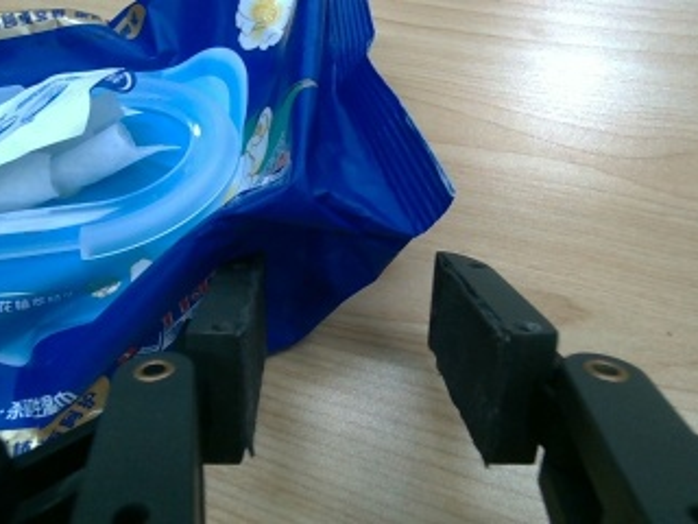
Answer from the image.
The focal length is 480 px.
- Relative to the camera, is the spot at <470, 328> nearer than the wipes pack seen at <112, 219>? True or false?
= True
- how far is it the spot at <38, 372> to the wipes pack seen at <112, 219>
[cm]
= 4.6
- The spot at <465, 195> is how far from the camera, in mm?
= 149
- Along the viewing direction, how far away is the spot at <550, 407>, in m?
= 0.072
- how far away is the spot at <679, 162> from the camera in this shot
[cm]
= 15.4
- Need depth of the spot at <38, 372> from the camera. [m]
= 0.091
